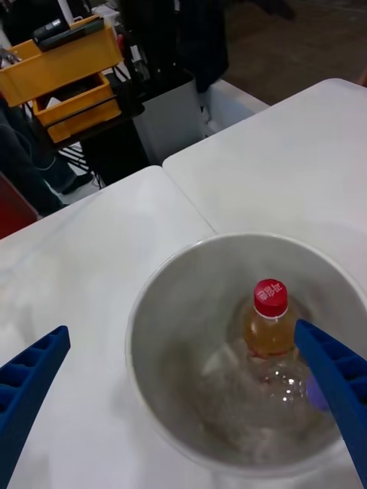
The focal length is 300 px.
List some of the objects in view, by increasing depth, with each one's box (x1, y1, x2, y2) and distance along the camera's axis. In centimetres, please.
- bottle with red cap: [244, 279, 297, 360], 29.4 cm
- white bucket: [126, 234, 367, 478], 34.8 cm
- yellow plastic bin: [33, 73, 121, 142], 101.1 cm
- yellow plastic bin: [0, 24, 122, 106], 102.6 cm

